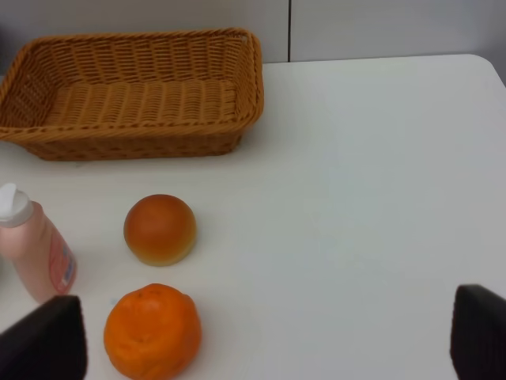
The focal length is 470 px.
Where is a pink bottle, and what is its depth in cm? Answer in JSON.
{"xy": [35, 248], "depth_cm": 37.8}
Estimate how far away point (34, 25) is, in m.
0.62
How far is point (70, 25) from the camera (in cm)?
62.2
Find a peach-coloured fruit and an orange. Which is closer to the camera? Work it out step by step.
Peach-coloured fruit: at (160, 229), depth ≈ 41.9 cm
Orange: at (152, 331), depth ≈ 34.4 cm
Compare the depths: 34.4 < 41.9
Answer: orange
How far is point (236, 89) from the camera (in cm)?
61.4
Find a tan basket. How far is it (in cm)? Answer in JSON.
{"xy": [135, 142], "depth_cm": 50.7}
